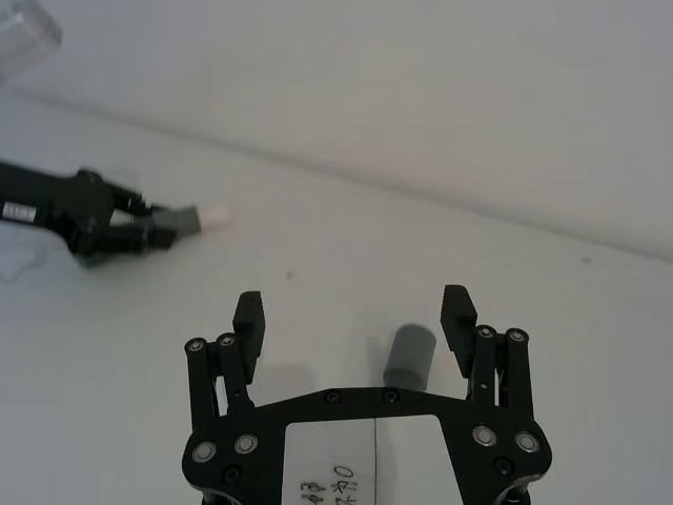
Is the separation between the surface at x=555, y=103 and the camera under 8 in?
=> no
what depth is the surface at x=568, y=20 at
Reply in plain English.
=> The range from the camera to the surface at x=568, y=20 is 11.1 in.
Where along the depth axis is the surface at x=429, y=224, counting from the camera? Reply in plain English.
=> The surface at x=429, y=224 lies at roughly 14.7 in from the camera.
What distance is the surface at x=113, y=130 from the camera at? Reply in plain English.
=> Measured from the camera, the surface at x=113, y=130 is 18.7 in away.
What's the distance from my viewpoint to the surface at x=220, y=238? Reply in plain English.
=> Relative to the camera, the surface at x=220, y=238 sits at a depth of 13.6 in.
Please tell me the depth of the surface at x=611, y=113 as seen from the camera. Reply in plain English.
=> Along the camera's viewing axis, the surface at x=611, y=113 is 12.2 in out.
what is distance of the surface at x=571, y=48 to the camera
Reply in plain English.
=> Along the camera's viewing axis, the surface at x=571, y=48 is 11.5 in out.
